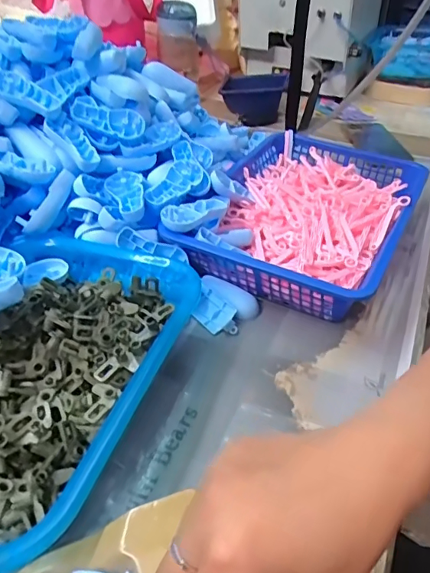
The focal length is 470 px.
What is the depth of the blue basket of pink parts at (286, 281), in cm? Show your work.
Opposite edges: (158, 223), (370, 295)
True size ≈ 25.6 cm
Size in the image = √((370 − 158)² + (295 − 223)²) = 224 px
Depth = focal length × true size / size in the image = 470 × 25.6 / 224 = 53.7 cm
